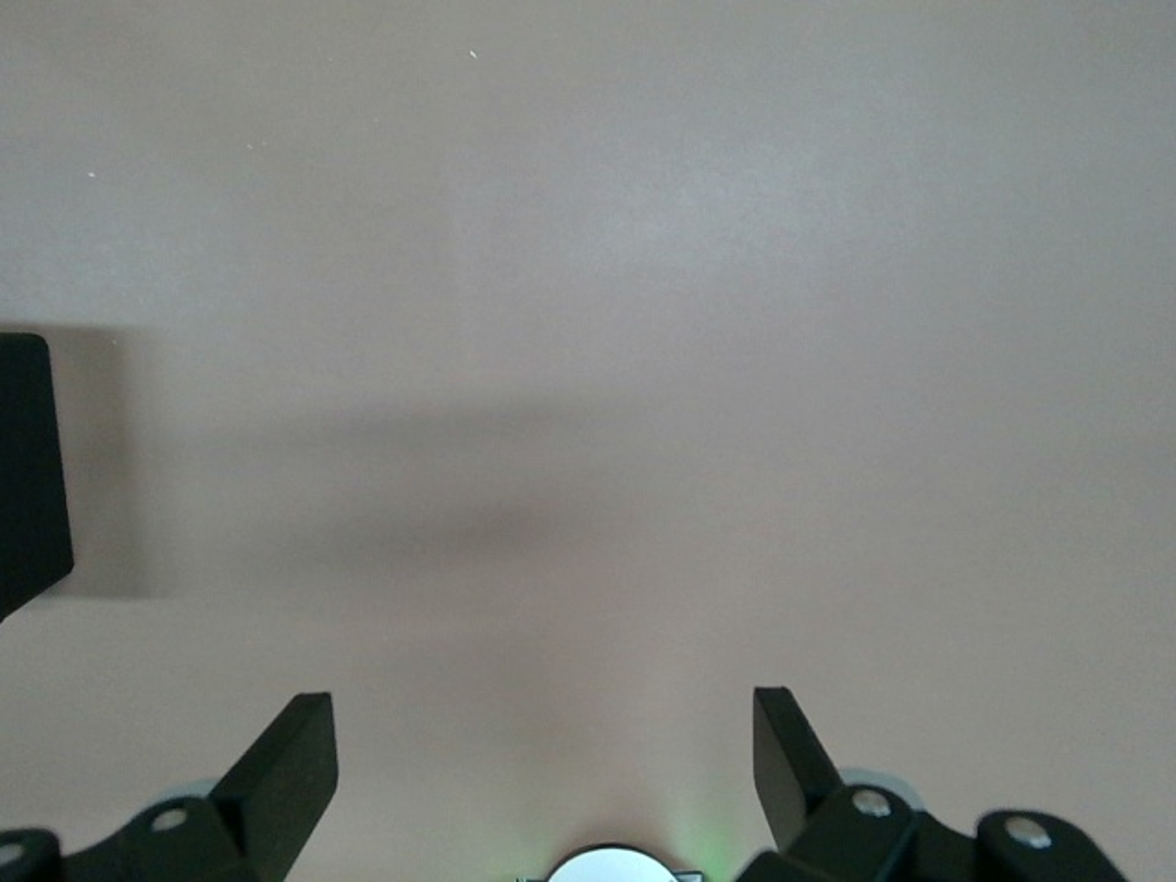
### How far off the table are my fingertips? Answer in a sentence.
The tips are 18.1 in up.

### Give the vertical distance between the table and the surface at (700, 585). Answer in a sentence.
It's 0.0 in up.

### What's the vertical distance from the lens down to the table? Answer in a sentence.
It's 24.0 in up.

